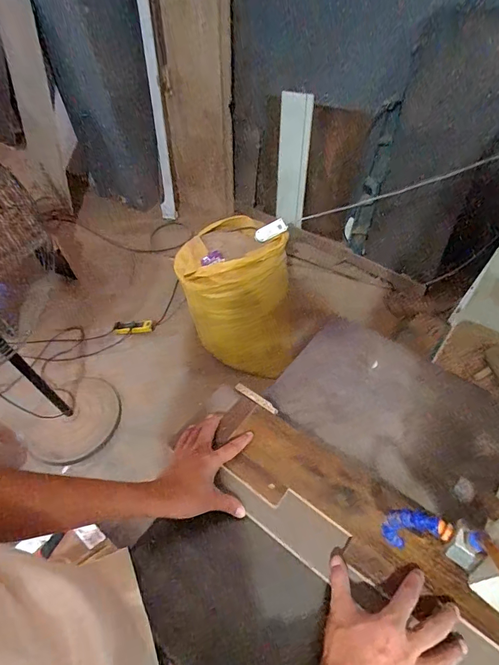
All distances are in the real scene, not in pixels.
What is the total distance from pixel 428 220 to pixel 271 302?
96.6cm

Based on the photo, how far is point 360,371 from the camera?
680 millimetres

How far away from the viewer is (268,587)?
0.494m

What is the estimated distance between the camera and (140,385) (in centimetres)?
193.7

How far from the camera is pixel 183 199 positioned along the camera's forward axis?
2.313m

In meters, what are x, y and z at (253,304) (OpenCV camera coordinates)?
(0.016, -0.109, 1.469)

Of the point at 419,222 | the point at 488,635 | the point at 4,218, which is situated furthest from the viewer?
the point at 419,222

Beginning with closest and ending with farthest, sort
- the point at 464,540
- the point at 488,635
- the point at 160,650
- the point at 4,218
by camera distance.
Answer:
the point at 464,540
the point at 488,635
the point at 160,650
the point at 4,218

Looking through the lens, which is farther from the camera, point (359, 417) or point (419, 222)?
point (419, 222)

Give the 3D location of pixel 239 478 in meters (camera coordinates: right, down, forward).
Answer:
(-0.014, 0.205, 0.531)

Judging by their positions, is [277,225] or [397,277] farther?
[397,277]

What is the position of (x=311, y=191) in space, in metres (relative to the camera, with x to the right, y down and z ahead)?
(0.359, -0.814, 2.178)

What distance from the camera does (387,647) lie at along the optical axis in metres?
0.383

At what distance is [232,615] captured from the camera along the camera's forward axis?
48.0 cm

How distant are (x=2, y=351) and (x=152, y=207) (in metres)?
1.250

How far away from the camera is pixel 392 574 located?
0.458 metres

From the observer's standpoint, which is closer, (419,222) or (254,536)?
(254,536)

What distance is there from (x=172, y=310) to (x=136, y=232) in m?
0.739

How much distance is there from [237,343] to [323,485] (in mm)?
1107

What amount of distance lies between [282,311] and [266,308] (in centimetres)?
8.2

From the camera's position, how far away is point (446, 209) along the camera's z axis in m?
1.793

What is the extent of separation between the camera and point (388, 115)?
1.633 metres

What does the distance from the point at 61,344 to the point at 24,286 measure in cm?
31.8
